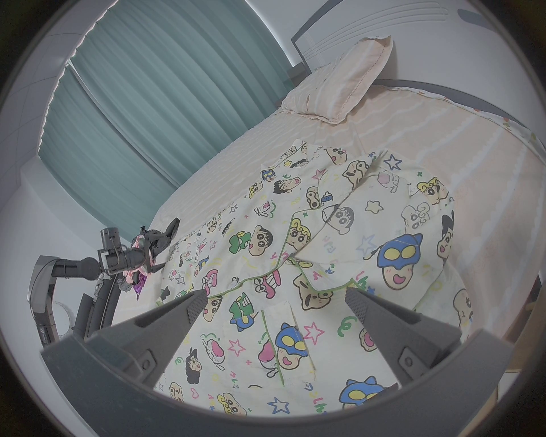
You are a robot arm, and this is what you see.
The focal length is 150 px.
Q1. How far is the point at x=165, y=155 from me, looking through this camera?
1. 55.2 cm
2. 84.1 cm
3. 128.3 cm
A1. 3

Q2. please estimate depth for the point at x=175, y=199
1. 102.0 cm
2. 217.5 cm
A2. 1

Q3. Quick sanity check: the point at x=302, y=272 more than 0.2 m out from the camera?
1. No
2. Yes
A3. 1

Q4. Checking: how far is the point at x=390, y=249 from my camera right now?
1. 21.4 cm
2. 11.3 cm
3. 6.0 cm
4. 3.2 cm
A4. 2

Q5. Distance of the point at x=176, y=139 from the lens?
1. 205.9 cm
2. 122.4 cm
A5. 2

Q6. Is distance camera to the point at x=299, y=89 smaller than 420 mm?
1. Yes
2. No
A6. 2

